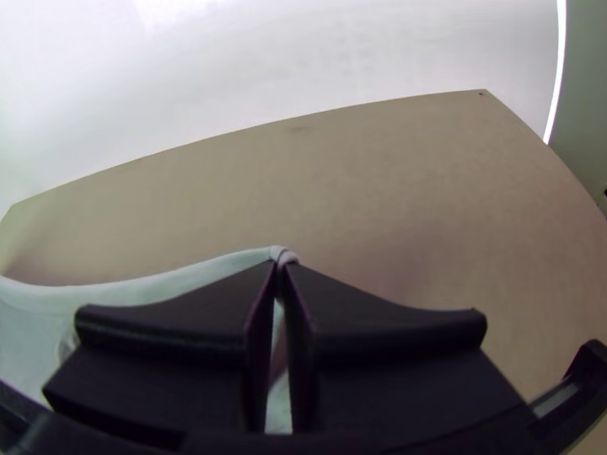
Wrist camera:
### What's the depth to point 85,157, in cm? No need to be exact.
47 cm from the camera.

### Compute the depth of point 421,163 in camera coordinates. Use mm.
It's about 282 mm away.

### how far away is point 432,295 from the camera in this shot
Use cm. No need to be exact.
It's roughly 19 cm from the lens.

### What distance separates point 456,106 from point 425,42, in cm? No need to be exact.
The distance is about 12 cm.

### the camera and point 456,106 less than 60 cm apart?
Yes.

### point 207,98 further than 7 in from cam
Yes.

